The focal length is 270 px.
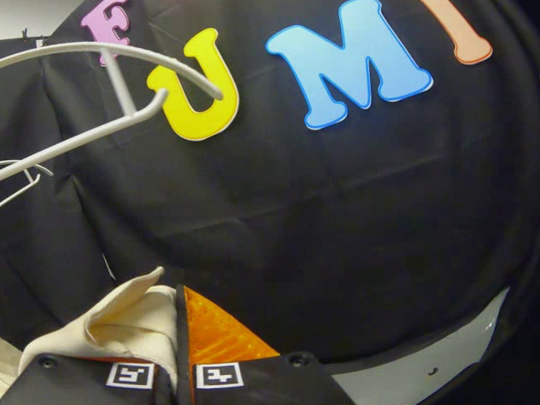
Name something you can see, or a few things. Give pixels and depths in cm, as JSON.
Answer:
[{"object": "garment", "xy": [120, 323], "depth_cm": 8.8}]

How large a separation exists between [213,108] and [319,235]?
471mm

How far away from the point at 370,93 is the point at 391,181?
23.4 cm

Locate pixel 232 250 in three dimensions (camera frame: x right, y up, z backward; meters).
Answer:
(-0.106, -0.161, -0.781)

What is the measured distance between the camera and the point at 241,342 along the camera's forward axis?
3.96 inches

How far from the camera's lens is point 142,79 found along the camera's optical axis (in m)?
0.671

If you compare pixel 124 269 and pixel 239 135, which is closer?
pixel 239 135

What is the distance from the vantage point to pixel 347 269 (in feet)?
2.388

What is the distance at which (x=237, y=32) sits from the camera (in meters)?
0.574

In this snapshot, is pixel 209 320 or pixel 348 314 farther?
pixel 348 314

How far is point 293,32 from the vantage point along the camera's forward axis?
0.538m

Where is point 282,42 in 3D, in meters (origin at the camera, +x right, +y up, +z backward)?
(0.066, 0.434, -0.554)

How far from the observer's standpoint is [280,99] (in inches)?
24.26

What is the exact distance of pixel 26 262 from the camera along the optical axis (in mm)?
697

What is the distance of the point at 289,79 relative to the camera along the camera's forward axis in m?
0.593

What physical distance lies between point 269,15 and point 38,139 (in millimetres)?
1027

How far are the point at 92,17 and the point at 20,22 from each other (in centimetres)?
161.4
